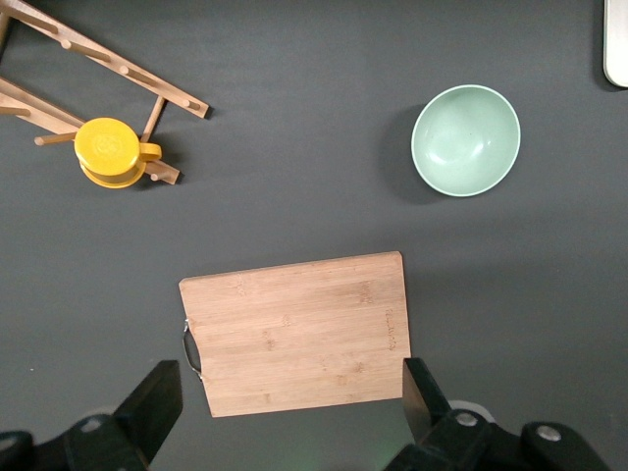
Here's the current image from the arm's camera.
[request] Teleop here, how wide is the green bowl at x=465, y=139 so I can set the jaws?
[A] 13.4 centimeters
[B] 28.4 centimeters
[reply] [A]
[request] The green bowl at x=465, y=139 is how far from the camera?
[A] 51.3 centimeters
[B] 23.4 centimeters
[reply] [A]
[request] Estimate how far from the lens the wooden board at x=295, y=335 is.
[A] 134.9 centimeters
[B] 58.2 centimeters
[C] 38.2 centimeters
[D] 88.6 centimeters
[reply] [B]
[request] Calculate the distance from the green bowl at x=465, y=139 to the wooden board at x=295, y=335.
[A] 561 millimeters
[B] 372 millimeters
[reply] [B]
